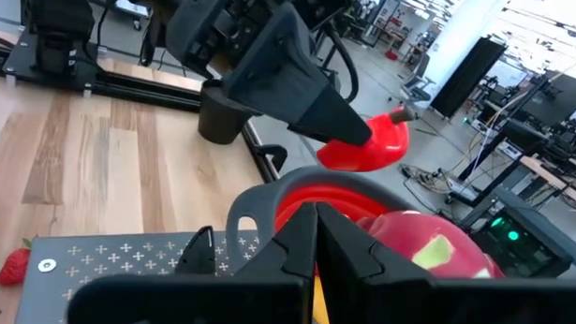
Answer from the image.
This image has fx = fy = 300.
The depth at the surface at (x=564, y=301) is 0.03 metres.
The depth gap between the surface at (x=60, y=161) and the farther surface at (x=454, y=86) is 4.43 metres.
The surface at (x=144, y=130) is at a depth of 0.57 metres.
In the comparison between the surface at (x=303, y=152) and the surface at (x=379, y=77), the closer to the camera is the surface at (x=303, y=152).
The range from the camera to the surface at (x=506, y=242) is 2.43 metres.
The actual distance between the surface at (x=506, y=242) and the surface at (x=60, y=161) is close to 2.96 metres.
